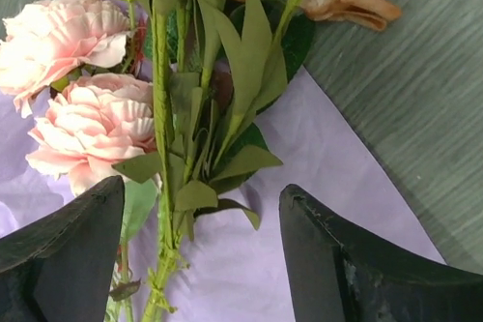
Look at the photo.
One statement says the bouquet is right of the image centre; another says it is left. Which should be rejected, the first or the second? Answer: the first
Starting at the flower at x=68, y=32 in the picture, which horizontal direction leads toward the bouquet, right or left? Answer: right
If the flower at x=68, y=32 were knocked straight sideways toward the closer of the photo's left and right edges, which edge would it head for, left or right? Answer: left
